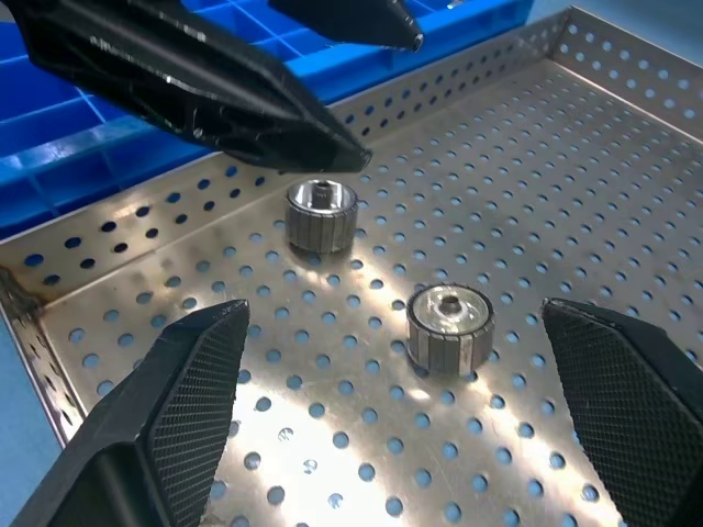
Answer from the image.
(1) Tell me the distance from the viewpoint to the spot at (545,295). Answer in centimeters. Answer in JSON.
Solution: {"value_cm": 22.8}
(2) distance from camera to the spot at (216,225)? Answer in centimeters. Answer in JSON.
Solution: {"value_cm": 23.6}
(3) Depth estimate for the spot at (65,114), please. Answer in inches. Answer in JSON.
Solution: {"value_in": 8.9}
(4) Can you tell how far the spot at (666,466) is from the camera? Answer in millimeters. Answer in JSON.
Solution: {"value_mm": 63}
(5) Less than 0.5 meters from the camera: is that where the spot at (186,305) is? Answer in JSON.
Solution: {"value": true}
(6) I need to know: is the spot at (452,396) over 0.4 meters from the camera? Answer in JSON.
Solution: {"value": false}
